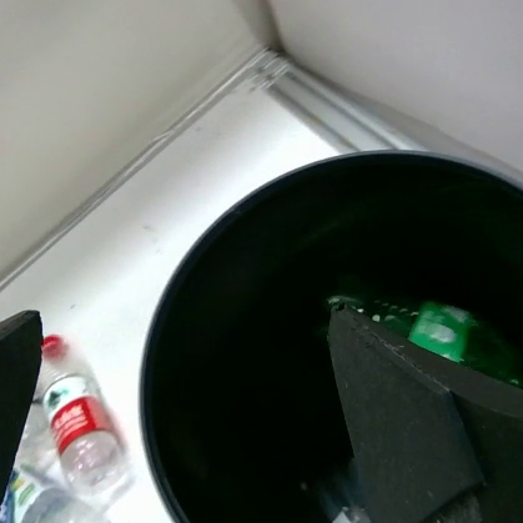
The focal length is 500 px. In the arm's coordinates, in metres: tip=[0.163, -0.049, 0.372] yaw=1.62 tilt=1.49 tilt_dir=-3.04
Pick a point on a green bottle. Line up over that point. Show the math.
Green bottle: pixel (447, 331)
Spot straight below the gripper: (417, 487)
Offset right in the picture ≈ 0.062 m
Offset up in the picture ≈ 0.070 m
Picture right, in the arm's axes = (cos(yaw), sin(yaw)) = (cos(1.62), sin(1.62)) = (-0.049, 0.999)
Picture up, in the arm's axes = (-sin(yaw), cos(yaw)) = (-0.999, -0.049)
Move = offset right * picture right + offset up * picture up = 0.062 * (-0.049, 0.999) + 0.070 * (-0.999, -0.049) = (-0.073, 0.059) m
Goal = tip + move = (0.163, -0.049) + (-0.073, 0.059) = (0.090, 0.010) m
Distance to move = sqrt((-0.073)^2 + 0.059^2) = 0.094 m
Lined up before the move (within 0.02 m)? 0.094 >= 0.02, so no
